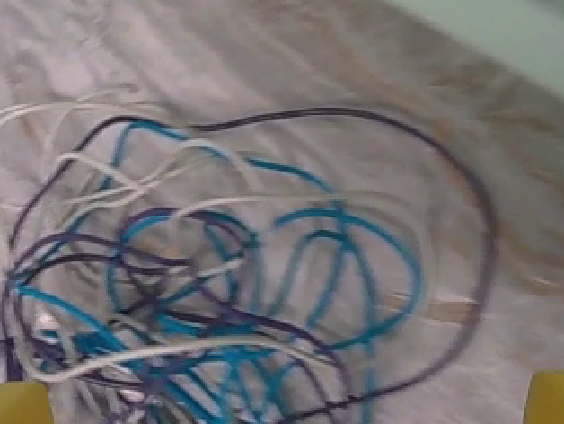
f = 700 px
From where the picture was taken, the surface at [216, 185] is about 8 inches away.
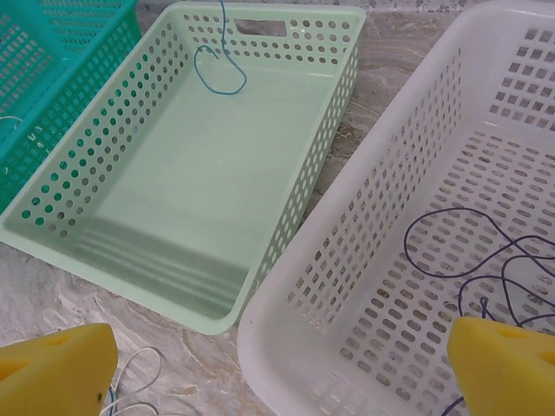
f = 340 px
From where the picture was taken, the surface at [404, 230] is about 12 inches away.
